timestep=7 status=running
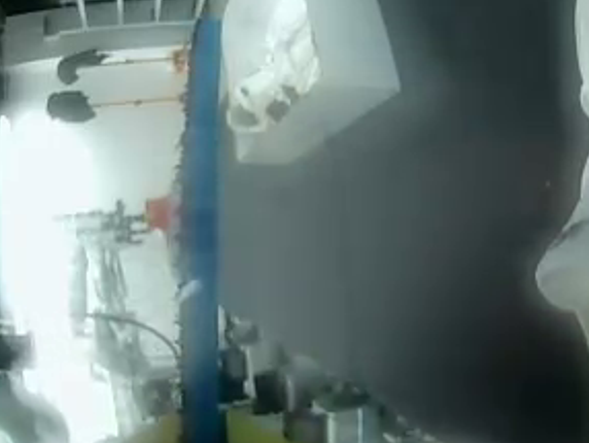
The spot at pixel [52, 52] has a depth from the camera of 433.9 cm.
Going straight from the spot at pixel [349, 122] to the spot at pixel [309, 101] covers 10.8 cm.
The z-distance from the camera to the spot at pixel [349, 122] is 58.1 cm.
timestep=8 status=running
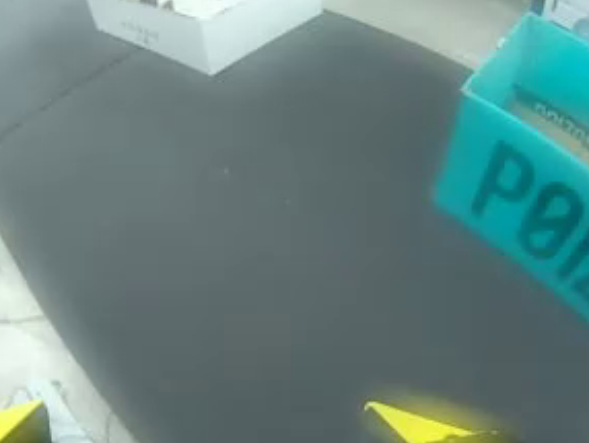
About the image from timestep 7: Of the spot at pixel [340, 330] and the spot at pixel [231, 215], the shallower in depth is the spot at pixel [340, 330].
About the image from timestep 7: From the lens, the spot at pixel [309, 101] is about 48.9 cm away.
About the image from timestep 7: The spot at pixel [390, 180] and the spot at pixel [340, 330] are 27.6 cm apart.
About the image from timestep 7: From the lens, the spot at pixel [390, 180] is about 50.9 cm away.
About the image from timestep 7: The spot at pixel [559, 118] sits 27.6 cm from the camera.
